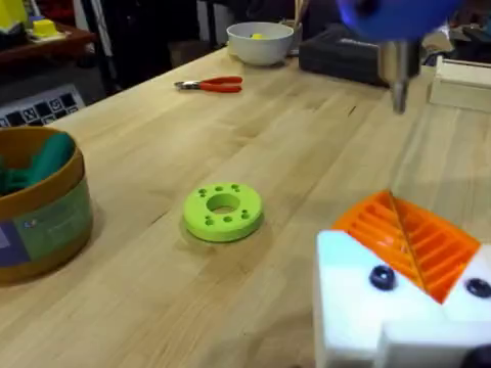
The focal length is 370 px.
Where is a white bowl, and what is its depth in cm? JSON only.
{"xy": [263, 51], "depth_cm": 81.7}
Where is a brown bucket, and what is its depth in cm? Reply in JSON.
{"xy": [33, 223], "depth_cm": 31.9}
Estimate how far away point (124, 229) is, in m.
0.41
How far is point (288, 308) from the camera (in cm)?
33.7
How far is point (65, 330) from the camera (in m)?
0.31
